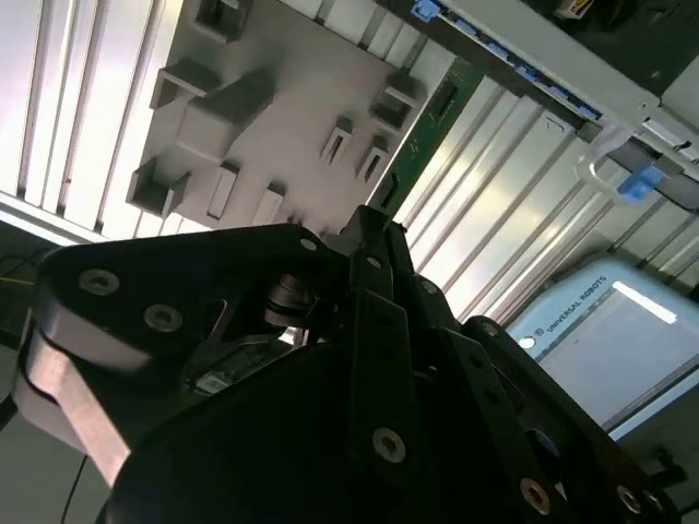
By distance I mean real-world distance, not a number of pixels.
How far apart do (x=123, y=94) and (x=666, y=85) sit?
1.303ft

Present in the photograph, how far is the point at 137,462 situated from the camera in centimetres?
5.4

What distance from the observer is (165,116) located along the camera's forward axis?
38.0cm

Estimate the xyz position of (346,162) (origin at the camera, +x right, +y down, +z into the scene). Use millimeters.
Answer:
(-1, -88, 396)

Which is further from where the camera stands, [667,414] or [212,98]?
[667,414]

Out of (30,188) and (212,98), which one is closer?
(212,98)

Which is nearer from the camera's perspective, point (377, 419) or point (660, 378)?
point (377, 419)

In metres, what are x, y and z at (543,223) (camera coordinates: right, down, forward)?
(0.194, -0.035, 0.428)

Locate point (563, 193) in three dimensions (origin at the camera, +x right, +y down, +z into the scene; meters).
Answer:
(0.206, -0.062, 0.411)

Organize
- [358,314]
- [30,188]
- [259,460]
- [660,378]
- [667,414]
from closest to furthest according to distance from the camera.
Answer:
[259,460], [358,314], [30,188], [660,378], [667,414]

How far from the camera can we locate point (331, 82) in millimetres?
361

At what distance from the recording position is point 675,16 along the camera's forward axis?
0.741 feet

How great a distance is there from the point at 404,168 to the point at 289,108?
9.23 inches

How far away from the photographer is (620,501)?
8.0cm

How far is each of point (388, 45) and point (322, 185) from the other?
13.3cm

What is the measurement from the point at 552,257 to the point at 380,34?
277mm

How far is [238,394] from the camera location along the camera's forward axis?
0.07m

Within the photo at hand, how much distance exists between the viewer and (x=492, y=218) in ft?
1.41

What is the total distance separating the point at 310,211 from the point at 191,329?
0.35 metres

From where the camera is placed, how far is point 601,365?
19.30 inches

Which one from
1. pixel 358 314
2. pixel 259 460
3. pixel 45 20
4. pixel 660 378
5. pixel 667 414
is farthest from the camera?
pixel 667 414

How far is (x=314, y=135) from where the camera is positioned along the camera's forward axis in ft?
1.26

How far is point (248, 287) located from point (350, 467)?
5.2 cm
